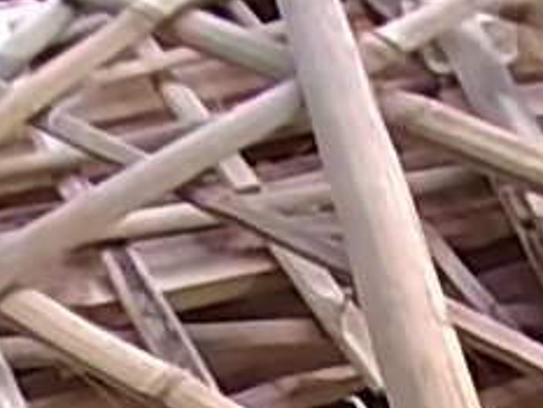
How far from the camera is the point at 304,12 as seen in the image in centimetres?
80.3

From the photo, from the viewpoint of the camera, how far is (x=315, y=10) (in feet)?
2.60

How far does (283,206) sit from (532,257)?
14.7 cm

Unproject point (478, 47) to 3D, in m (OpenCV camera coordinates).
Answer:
(0.126, -0.095, 0.829)

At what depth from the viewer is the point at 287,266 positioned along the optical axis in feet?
2.33

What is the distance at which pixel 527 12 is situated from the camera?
0.82 meters

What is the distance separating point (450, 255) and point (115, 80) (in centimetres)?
25.5

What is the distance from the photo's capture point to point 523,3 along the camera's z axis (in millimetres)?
816

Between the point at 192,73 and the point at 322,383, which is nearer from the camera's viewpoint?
the point at 322,383

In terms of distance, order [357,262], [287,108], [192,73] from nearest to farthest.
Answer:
[357,262], [287,108], [192,73]

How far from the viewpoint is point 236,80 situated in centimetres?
81.6

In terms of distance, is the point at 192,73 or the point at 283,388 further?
the point at 192,73

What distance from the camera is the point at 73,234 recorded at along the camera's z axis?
0.72 meters

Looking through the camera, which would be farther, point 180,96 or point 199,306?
point 180,96

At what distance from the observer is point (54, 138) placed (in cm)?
76.6

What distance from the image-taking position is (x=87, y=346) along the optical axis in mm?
620

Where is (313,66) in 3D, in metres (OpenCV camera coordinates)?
(0.023, -0.077, 0.758)

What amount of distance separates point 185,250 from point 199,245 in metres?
0.01

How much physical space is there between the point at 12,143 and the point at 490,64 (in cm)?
29.5

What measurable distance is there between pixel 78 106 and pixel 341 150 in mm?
239

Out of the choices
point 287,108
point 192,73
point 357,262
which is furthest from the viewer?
point 192,73

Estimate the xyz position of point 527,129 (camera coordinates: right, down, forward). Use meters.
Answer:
(0.140, -0.041, 0.747)

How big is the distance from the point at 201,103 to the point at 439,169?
17.0cm
